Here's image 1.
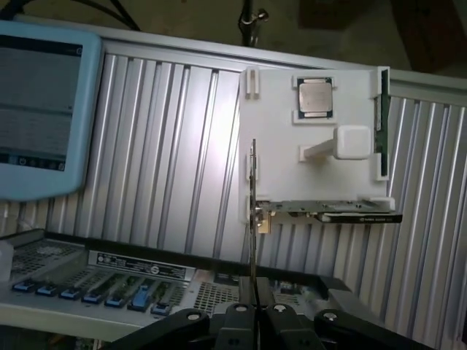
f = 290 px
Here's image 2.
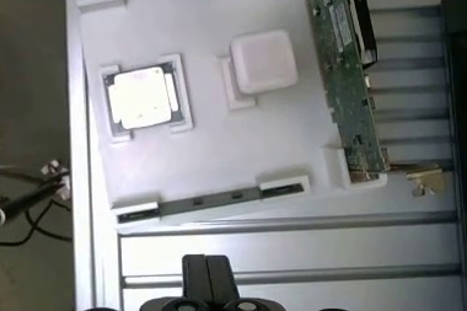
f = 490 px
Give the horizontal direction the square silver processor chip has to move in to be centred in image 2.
right
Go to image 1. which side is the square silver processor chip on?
right
